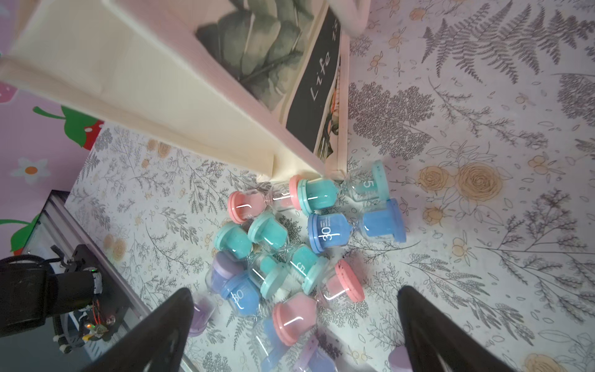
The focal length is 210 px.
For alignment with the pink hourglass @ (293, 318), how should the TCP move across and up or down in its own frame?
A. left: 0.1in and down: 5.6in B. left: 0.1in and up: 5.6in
A
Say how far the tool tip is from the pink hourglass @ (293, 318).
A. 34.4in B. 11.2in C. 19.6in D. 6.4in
D
